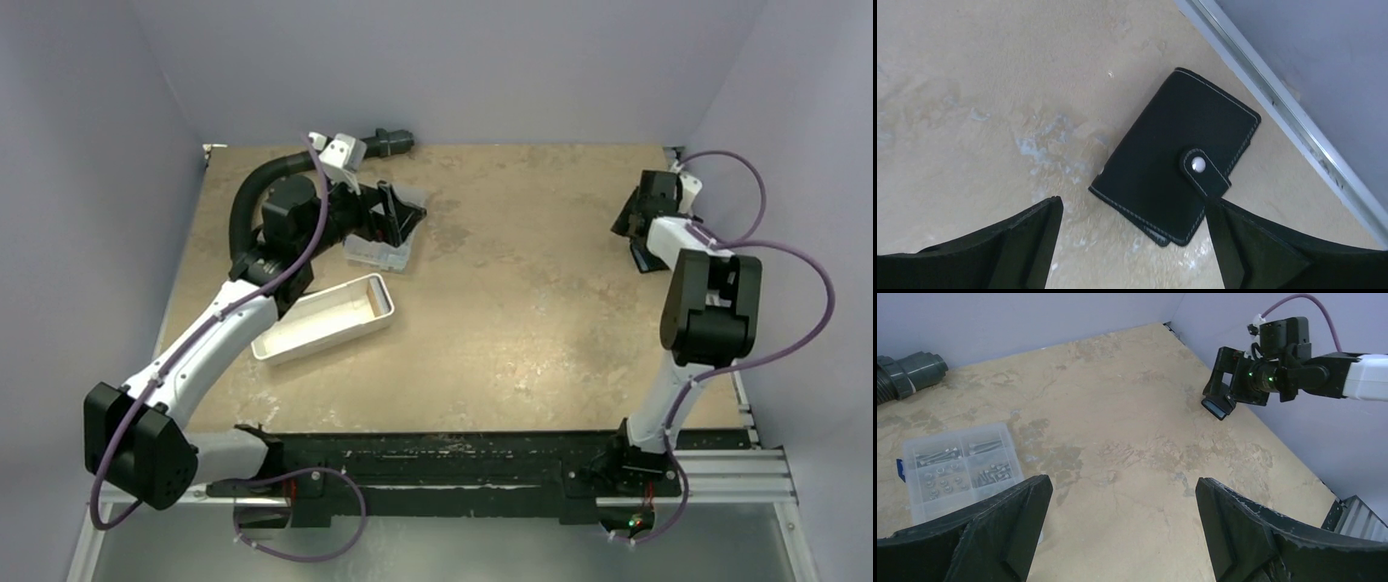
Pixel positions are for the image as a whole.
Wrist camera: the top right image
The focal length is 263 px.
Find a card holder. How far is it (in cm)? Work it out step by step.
Pixel: (1175, 180)
Opposite edges: (1132, 222), (1226, 92)
Size in pixels = sqrt((1226 - 1132)**2 + (222 - 92)**2) = 160 px
Physical size ~ 10.6 cm
Depth = focal length * physical size / size in pixels = 263 * 10.6 / 160 = 17.4 cm
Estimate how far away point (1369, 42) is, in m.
0.16
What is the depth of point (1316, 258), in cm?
6.1
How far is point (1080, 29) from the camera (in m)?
0.20
